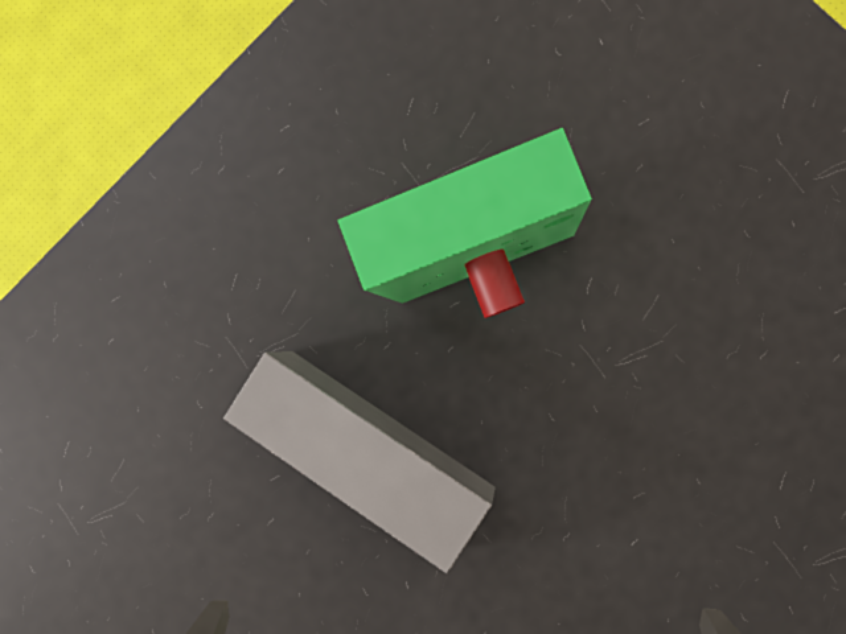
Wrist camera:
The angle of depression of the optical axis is 82 degrees.
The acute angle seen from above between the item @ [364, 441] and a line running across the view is 33 degrees.
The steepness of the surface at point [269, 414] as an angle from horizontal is 0 degrees.
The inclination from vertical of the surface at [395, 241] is 90 degrees.
